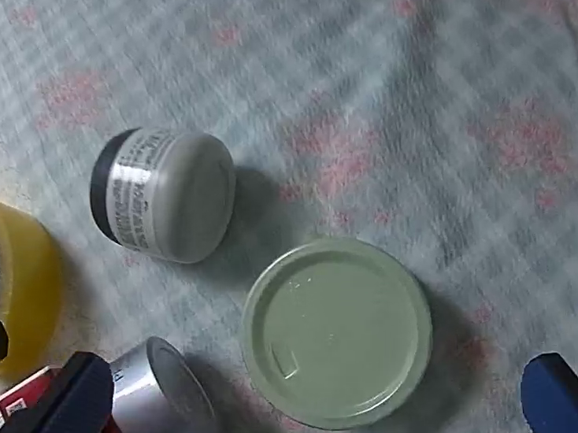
- If a printer prints this photo starting from its bottom edge, which of the silver-lidded jar @ (161, 412) or the tipped jar @ (165, 195) gets printed first?
- The silver-lidded jar.
- Which side of the image is free of the tipped jar @ (165, 195), left or right?
- Right.
- A caption banner slides in from one edge of the photo. From which edge, top or bottom, must it come to cover the silver-lidded jar @ (161, 412) before the tipped jar @ (165, 195)?
- Bottom.
